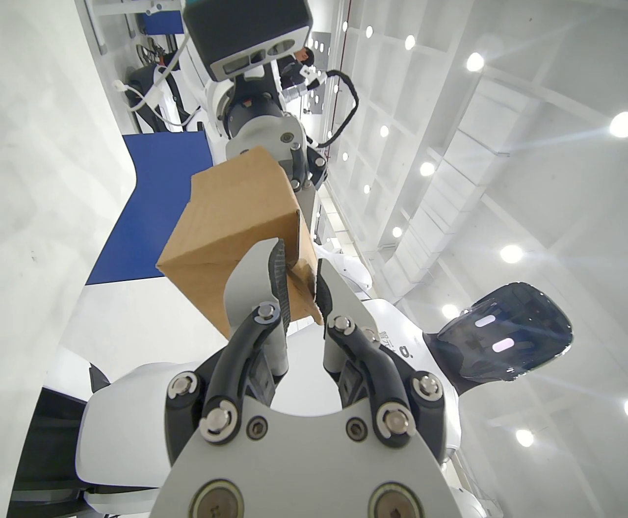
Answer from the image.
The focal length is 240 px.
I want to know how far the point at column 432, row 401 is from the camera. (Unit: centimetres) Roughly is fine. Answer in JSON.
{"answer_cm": 7}
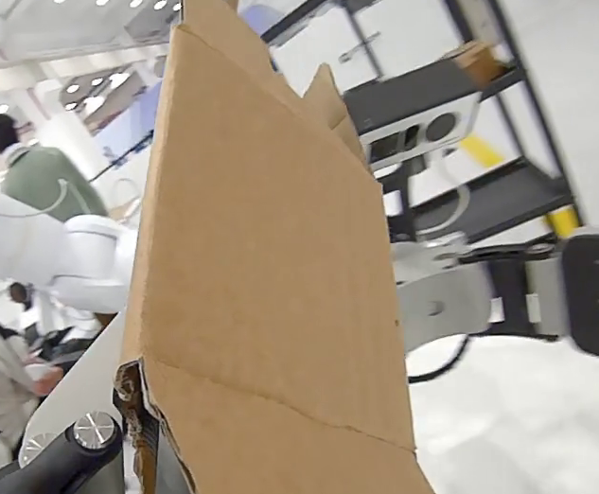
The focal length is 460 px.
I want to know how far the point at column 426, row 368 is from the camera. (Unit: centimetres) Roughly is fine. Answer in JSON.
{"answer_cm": 50}
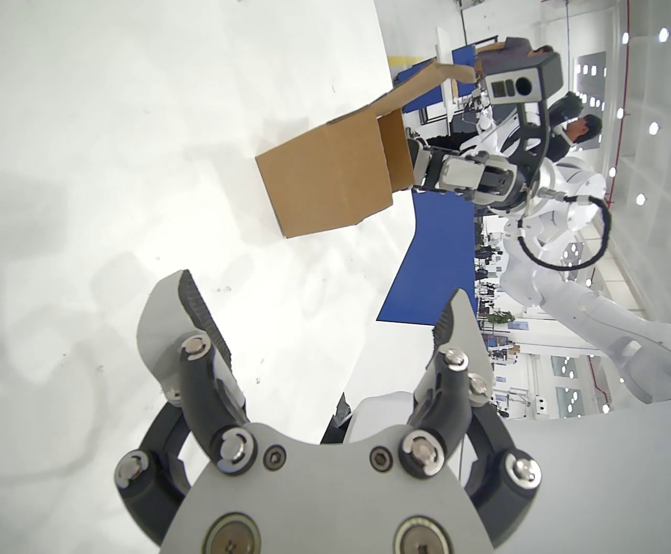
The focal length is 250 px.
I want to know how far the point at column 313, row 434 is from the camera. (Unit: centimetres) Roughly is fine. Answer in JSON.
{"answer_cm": 30}
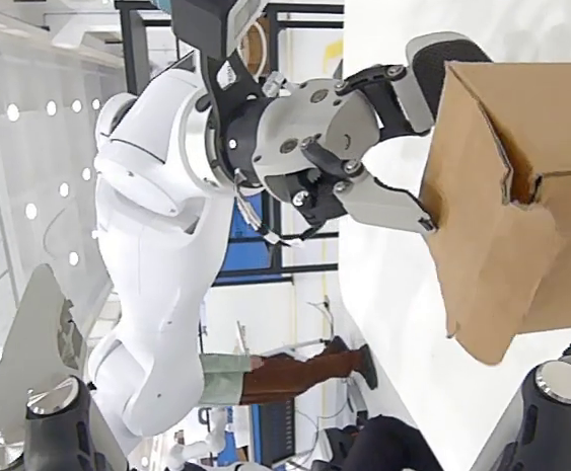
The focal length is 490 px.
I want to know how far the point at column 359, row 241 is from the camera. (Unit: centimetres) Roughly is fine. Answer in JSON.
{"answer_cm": 62}
